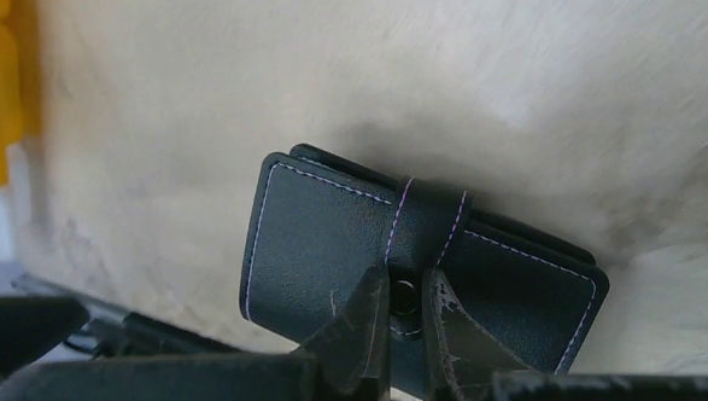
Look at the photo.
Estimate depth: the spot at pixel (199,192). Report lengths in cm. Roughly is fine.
I'd estimate 29 centimetres.
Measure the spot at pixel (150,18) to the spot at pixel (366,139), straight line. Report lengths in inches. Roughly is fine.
5 inches
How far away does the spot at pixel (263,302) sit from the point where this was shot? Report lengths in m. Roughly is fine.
Its depth is about 0.18 metres.
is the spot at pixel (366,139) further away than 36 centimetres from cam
No
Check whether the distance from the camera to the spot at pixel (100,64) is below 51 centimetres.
Yes
